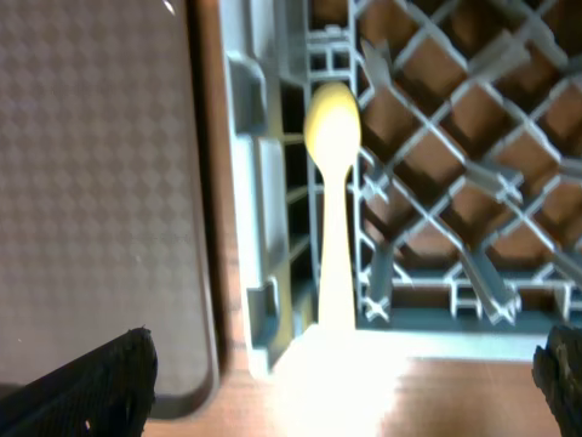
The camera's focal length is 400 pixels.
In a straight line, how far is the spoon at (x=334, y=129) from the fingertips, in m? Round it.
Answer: 0.16
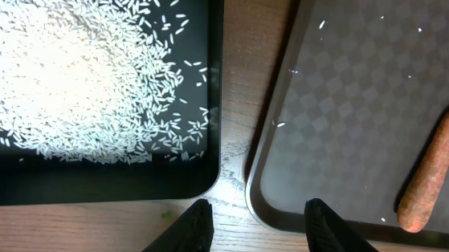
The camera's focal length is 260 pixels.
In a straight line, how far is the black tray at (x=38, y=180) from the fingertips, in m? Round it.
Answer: 0.19
